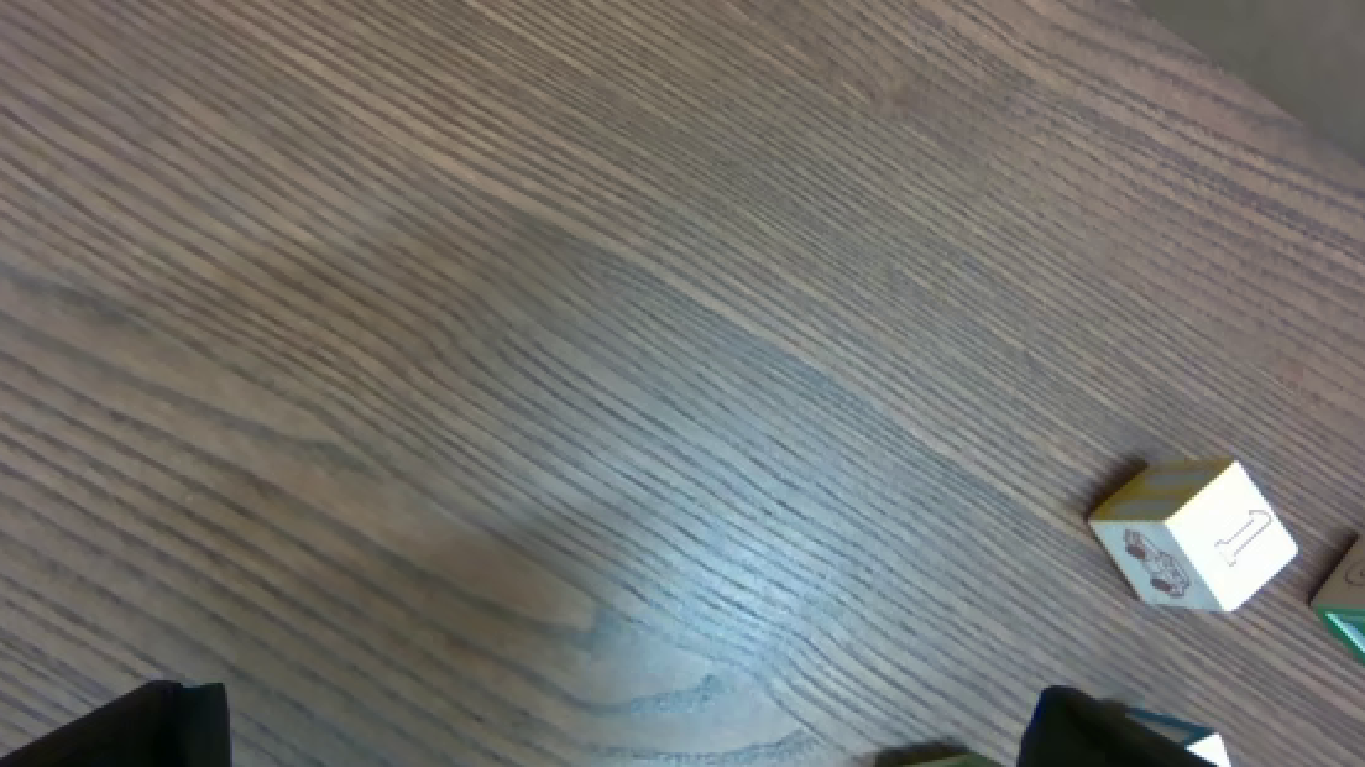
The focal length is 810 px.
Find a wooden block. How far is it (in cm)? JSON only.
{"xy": [1188, 528], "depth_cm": 21.2}
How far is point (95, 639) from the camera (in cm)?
20.0
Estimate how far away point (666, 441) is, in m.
0.226
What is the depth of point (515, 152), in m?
0.228
